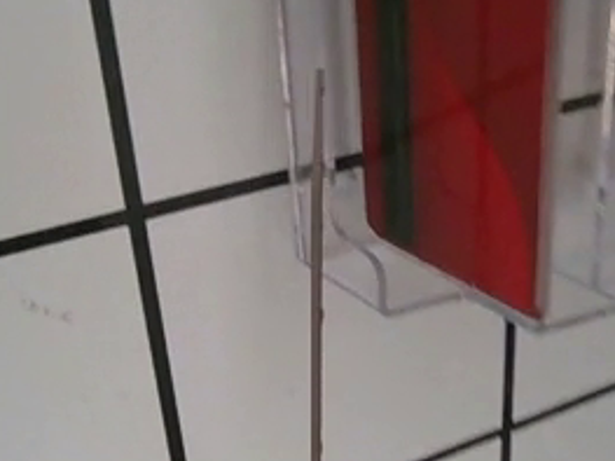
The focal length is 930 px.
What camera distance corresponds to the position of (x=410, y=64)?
7.47 inches

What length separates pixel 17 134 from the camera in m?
0.18

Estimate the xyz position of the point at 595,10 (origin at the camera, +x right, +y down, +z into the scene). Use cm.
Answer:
(7.2, -5.5, 23.2)

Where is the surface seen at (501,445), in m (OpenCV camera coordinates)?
(0.059, 0.066, 0.281)

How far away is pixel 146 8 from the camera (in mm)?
183

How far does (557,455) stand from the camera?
0.29 m

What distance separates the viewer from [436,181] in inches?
7.64

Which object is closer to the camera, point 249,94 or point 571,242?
point 249,94

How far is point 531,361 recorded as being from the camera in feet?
0.89

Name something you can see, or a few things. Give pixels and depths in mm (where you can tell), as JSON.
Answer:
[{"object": "red card", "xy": [471, 71], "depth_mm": 176}, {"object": "thin card", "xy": [316, 333]}]

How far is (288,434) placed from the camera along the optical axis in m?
0.24

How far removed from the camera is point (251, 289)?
22.0 centimetres

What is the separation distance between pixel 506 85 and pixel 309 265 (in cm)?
7.2

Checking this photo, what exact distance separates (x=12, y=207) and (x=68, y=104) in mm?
24

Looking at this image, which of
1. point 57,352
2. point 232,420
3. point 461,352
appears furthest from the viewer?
point 461,352

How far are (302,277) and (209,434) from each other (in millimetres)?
46

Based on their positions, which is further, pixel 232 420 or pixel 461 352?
pixel 461 352

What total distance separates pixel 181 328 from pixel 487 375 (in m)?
0.10
